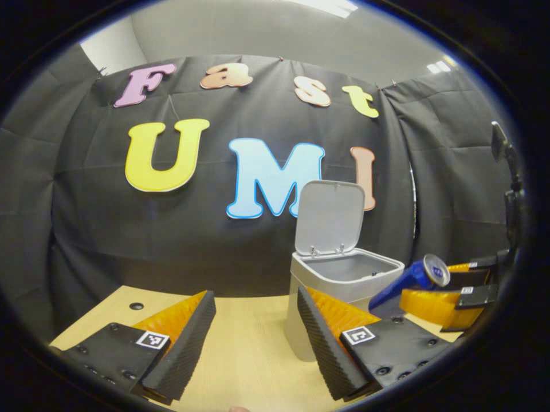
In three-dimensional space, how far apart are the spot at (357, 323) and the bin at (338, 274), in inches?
19 inches

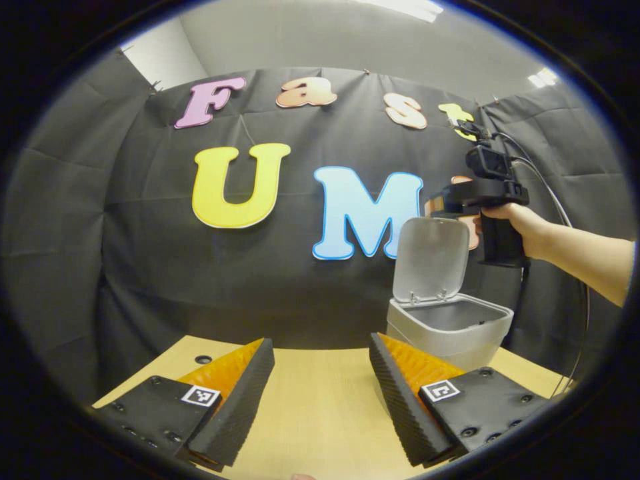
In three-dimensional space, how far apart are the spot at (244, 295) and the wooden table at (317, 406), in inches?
19 inches

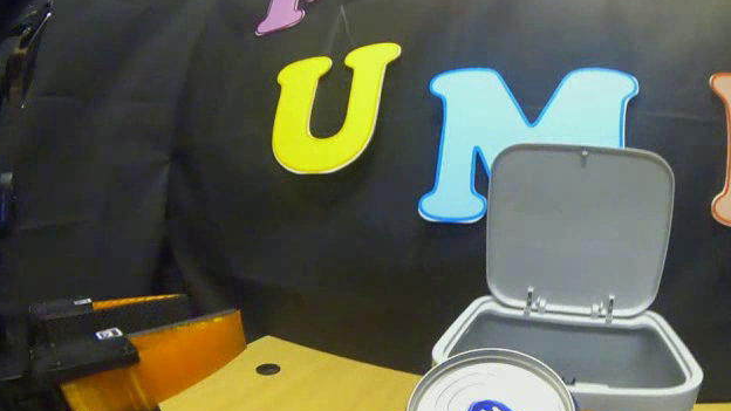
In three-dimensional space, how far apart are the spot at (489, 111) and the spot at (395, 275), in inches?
14 inches

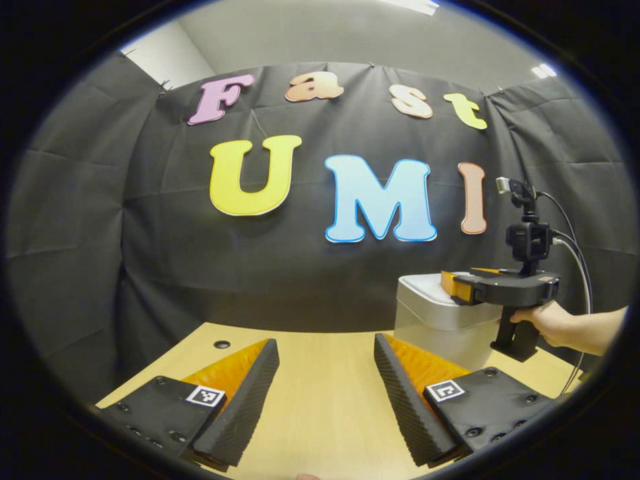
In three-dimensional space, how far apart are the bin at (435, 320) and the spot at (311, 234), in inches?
22 inches

